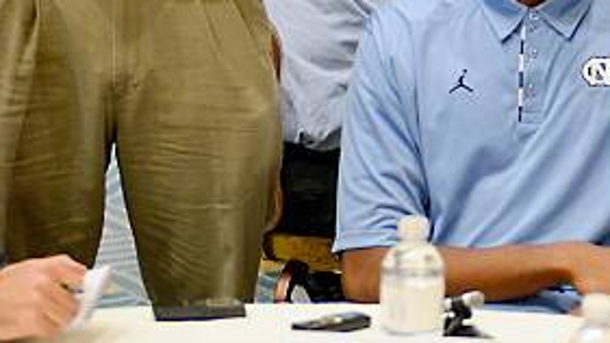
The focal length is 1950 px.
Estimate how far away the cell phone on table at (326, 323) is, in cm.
231.8
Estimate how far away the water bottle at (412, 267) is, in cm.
225.2
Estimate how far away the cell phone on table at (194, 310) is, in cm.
236.9
